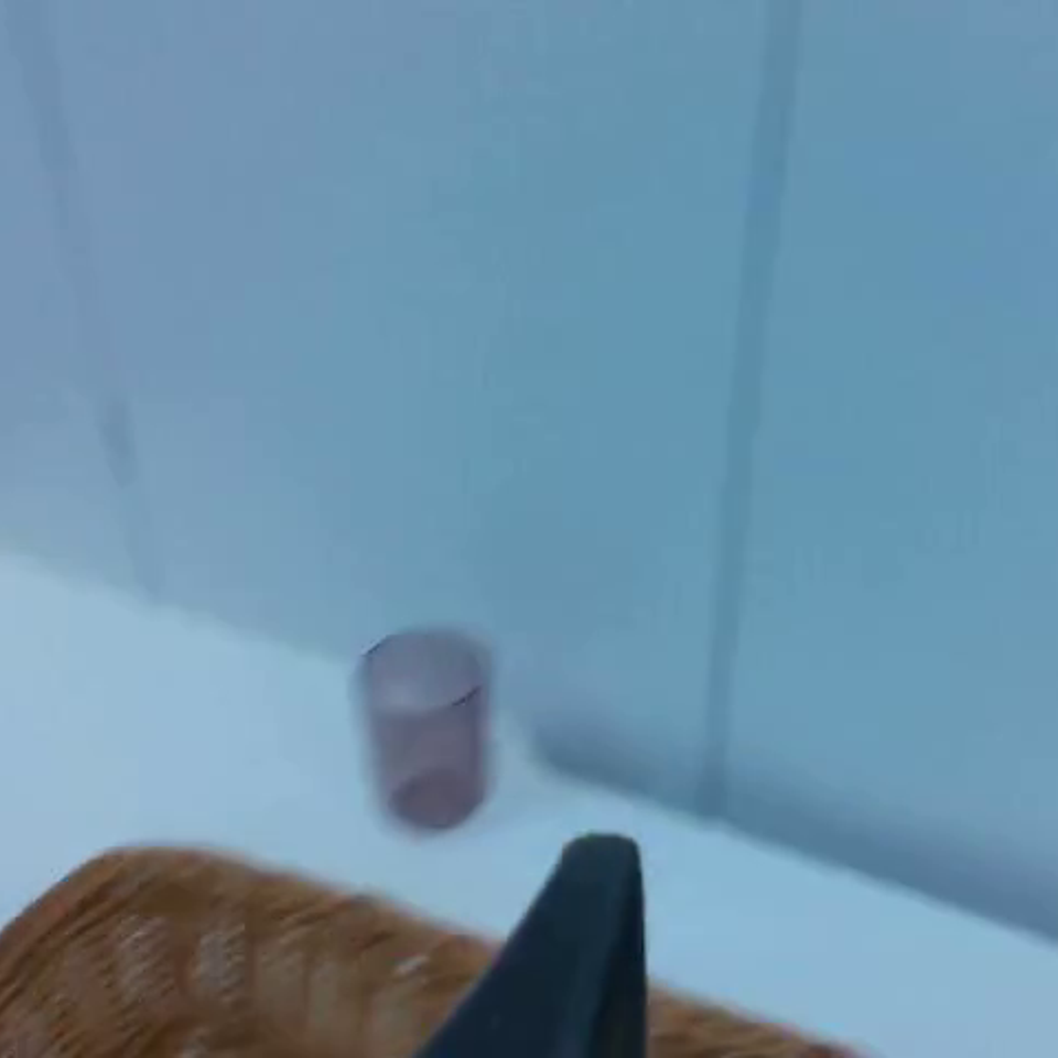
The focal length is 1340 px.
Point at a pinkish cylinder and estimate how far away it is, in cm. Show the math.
Location: (424, 730)
Opposite edges: (423, 629), (423, 829)
Span in the image = 829 - 629 = 200 px
Actual span ≈ 11.2 cm
Depth = focal length × actual span / span in the image = 1340 × 11.2 / 200 = 75.0 cm
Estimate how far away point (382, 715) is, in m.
0.71
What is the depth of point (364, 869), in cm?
74.5
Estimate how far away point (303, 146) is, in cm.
67.0
